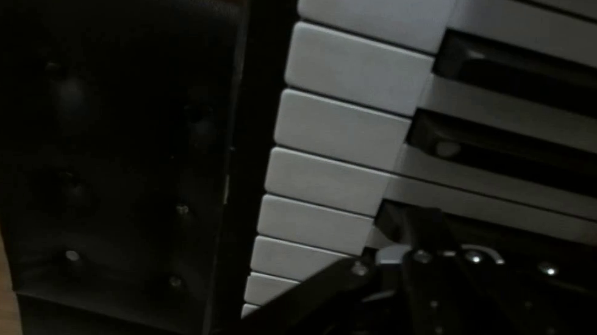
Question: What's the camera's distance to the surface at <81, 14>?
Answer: 460 millimetres

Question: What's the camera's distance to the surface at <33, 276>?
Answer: 670 millimetres

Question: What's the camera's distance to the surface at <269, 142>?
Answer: 179 millimetres

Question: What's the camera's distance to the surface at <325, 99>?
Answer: 162 millimetres

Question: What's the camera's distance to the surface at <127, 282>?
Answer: 647 millimetres

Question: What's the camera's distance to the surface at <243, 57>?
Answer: 171 millimetres

